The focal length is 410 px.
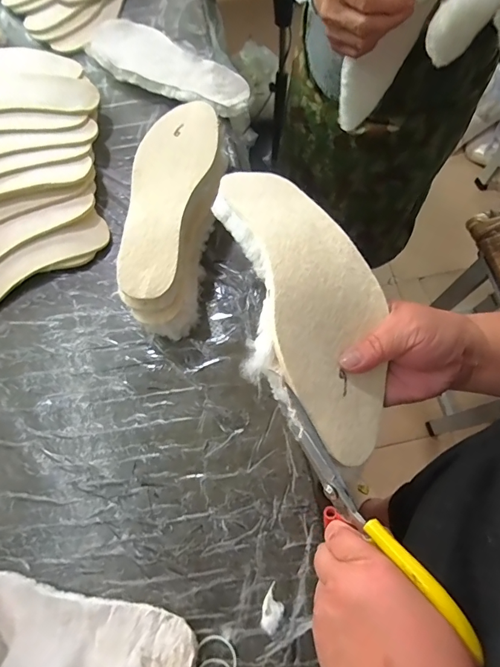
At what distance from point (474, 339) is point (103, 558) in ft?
1.365

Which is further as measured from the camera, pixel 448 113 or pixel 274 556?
pixel 448 113

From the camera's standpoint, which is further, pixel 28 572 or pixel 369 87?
pixel 369 87

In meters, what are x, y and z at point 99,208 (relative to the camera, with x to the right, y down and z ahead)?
(-0.209, -0.174, 0.567)

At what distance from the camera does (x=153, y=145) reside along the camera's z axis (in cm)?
49.5

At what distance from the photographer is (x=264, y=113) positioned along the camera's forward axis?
1419 mm

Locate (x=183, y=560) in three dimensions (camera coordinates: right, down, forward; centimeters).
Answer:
(-7.0, 23.9, 42.9)

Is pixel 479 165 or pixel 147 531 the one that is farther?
pixel 479 165

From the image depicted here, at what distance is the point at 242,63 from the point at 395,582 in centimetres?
156.5

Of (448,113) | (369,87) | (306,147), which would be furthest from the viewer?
(306,147)

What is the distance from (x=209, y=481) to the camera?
1.483 ft

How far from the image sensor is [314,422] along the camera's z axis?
263mm

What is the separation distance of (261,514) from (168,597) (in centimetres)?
12.4

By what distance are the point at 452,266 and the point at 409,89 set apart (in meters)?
0.904

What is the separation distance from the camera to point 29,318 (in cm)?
51.9

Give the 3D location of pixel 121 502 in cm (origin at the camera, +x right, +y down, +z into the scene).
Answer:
(-14.2, 18.5, 44.8)

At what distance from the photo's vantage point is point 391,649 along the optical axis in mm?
201

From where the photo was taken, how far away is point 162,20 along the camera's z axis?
677 millimetres

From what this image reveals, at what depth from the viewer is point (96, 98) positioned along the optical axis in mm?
582

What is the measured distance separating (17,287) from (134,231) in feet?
0.652

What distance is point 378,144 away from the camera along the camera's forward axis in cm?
65.4

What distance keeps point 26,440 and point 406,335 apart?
0.430 metres

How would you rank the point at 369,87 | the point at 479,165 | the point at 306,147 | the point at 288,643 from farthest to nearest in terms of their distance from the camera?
1. the point at 479,165
2. the point at 306,147
3. the point at 369,87
4. the point at 288,643
